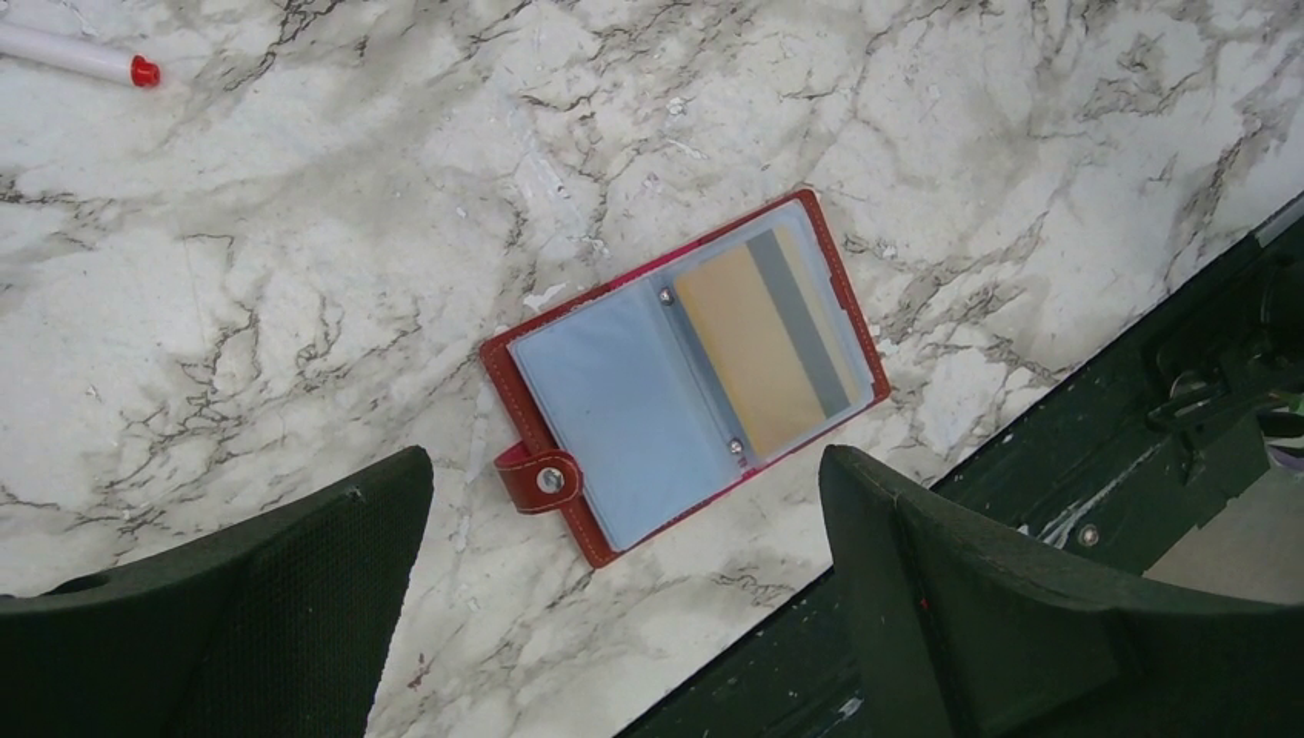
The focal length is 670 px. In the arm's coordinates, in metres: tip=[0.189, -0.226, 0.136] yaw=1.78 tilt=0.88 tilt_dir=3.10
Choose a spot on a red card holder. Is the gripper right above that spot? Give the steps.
Red card holder: at (540, 472)
Spot straight below the gripper: (553, 415)
Offset right in the image: about -0.007 m
Offset up in the image: about -0.018 m
Image right, in the arm's axes = (cos(yaw), sin(yaw)) = (cos(1.78), sin(1.78)) = (-0.208, 0.978)
Image up, in the arm's axes = (-sin(yaw), cos(yaw)) = (-0.978, -0.208)
Move = offset right * image right + offset up * image up = -0.007 * (-0.208, 0.978) + (-0.018) * (-0.978, -0.208) = (0.019, -0.003) m
New position = tip + move = (0.189, -0.226) + (0.019, -0.003) = (0.208, -0.229) m
Distance to move = sqrt(0.019^2 + (-0.003)^2) = 0.019 m
Lined up (within 0.02 m)? 0.019 < 0.02, so yes
